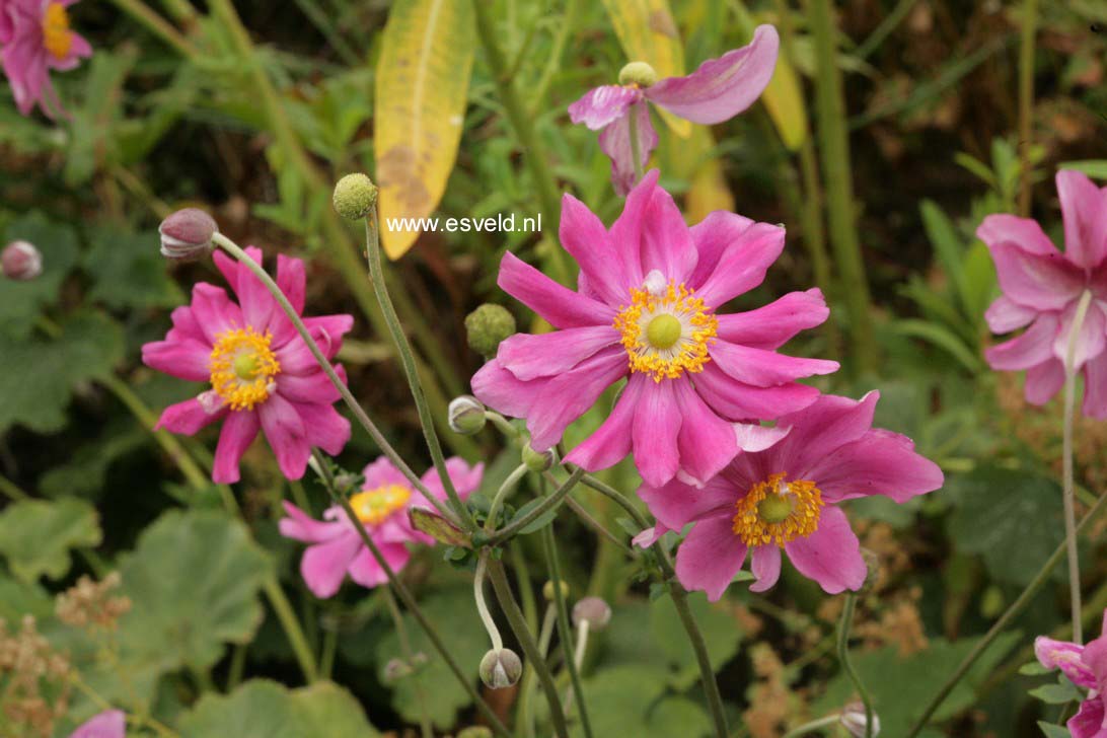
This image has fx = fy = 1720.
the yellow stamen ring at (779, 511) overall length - 2cm.
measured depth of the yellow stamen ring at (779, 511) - 34cm.
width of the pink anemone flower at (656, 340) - 7cm.
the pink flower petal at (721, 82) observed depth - 37cm.
